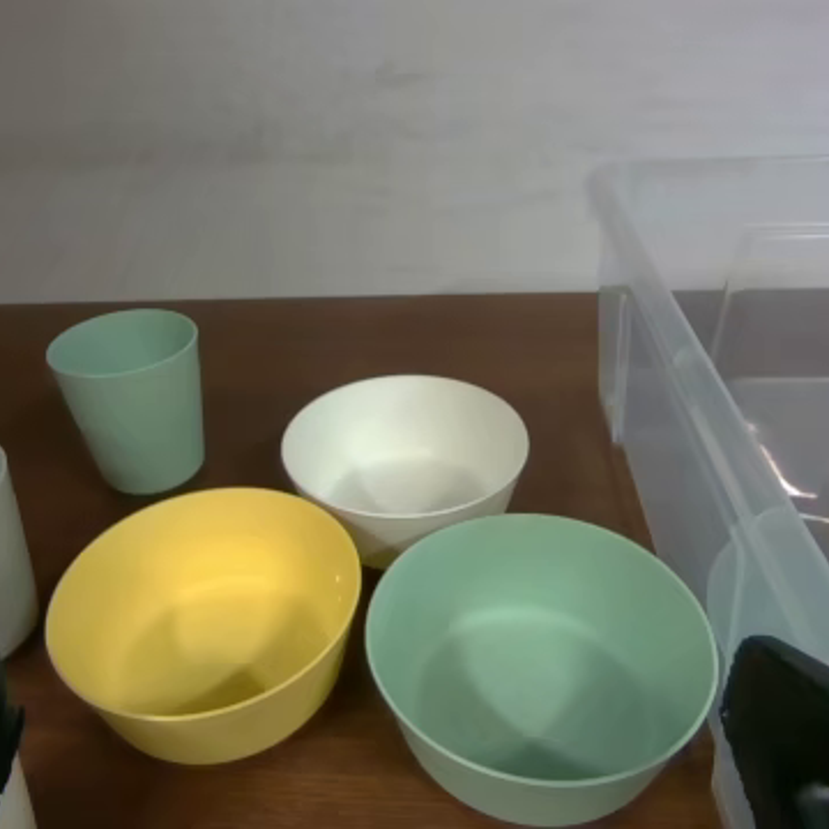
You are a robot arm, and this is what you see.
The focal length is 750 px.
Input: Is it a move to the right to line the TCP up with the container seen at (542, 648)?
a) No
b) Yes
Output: b)
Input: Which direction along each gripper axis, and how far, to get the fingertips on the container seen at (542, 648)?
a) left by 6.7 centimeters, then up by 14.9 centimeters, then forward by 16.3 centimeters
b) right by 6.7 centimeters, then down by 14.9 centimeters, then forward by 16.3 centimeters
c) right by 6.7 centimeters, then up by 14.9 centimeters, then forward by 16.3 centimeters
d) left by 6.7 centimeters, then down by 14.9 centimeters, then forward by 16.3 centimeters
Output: b)
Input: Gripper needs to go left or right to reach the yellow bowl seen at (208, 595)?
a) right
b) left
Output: b)
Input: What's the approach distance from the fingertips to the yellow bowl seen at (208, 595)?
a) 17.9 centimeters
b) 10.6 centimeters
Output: a)
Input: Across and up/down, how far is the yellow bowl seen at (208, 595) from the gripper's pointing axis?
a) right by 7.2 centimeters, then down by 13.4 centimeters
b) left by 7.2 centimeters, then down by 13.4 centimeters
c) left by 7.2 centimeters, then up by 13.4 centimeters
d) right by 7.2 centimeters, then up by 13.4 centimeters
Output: b)
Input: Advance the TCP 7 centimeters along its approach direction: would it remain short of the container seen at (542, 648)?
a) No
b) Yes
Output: b)
